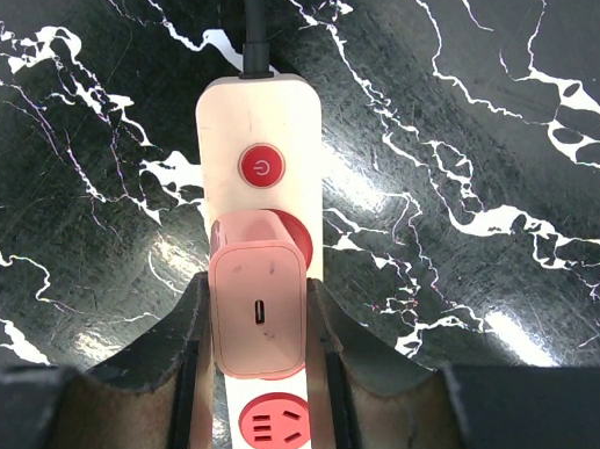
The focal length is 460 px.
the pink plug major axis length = 5.2 cm
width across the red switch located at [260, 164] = 1.7 cm
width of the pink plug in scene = 2.6 cm
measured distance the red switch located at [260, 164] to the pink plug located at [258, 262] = 5.9 cm
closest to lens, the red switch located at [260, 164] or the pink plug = the pink plug
